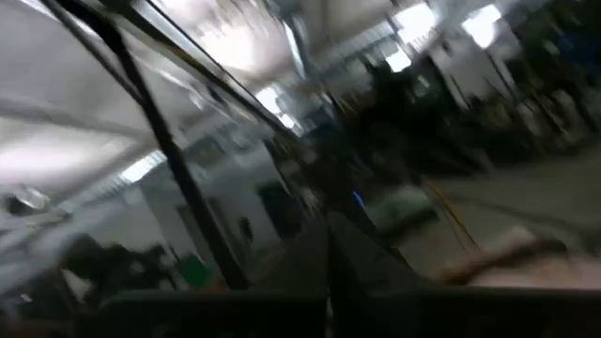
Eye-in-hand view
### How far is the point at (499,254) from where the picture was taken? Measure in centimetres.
78.5

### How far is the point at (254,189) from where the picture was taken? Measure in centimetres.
421.4

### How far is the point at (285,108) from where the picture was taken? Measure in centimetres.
428.3

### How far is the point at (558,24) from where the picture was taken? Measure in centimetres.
359.6

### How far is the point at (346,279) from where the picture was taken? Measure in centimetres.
7.3

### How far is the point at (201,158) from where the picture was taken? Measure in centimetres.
426.8

